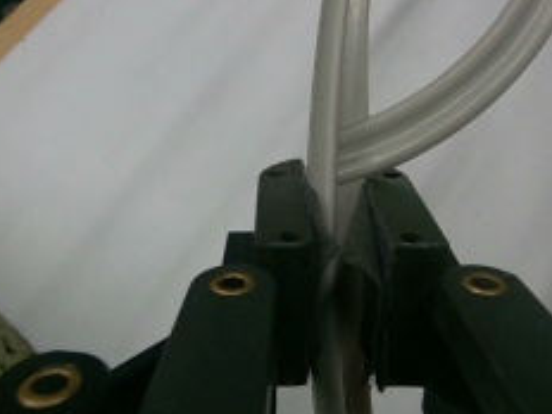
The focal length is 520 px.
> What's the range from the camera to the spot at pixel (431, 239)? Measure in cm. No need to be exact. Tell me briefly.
Approximately 8 cm.
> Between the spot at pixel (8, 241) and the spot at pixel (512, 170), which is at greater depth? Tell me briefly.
The spot at pixel (8, 241) sits farther back.
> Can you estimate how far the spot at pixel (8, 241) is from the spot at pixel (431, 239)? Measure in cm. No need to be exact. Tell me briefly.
That's roughly 26 cm.
